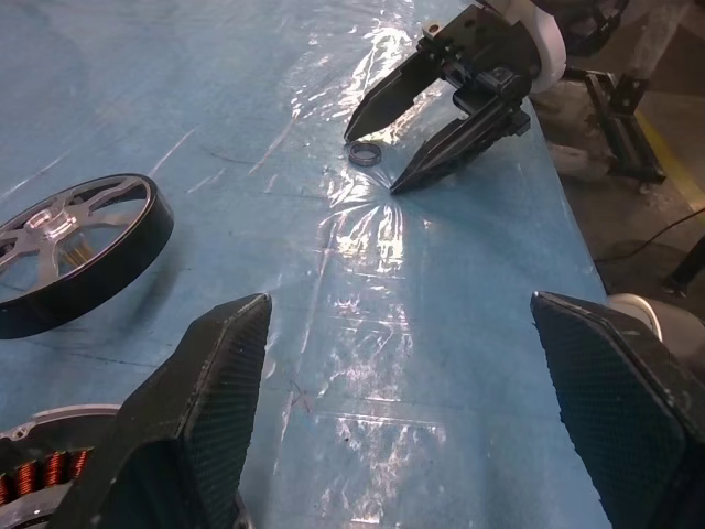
<question>In the actual world, the point at (56,249) is how far from the point at (105,120) (cm)?</question>
<answer>They're about 17 cm apart.</answer>
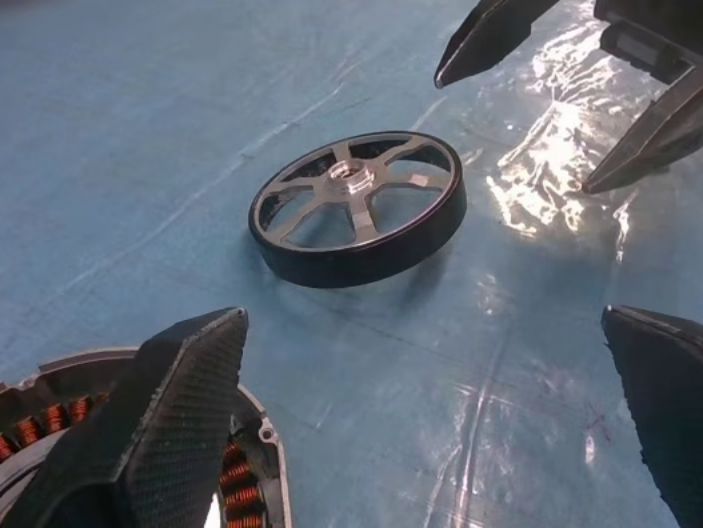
<question>In the actual world, the point at (698,118) is how far from the point at (699,482) (cm)?</question>
<answer>They're about 14 cm apart.</answer>
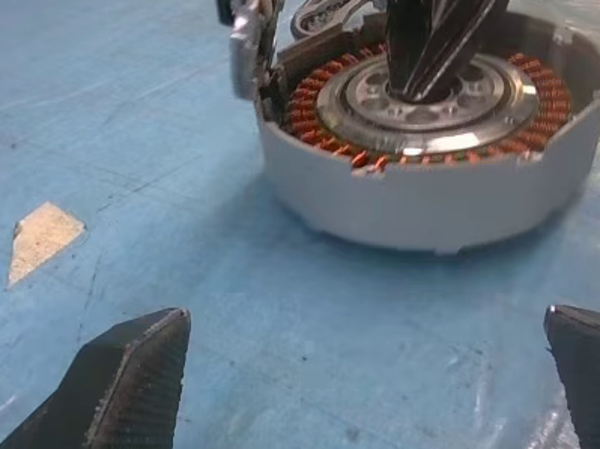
<question>In the actual world, the point at (540,194) is how far from the point at (292,143) (cm)?</question>
<answer>They're about 6 cm apart.</answer>
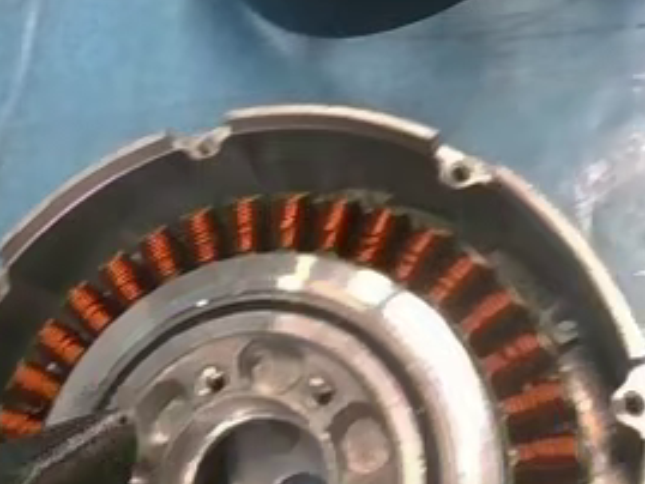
<question>In the actual world, the point at (399,401) is how far from the point at (164,149) (cm)?</question>
<answer>They're about 5 cm apart.</answer>
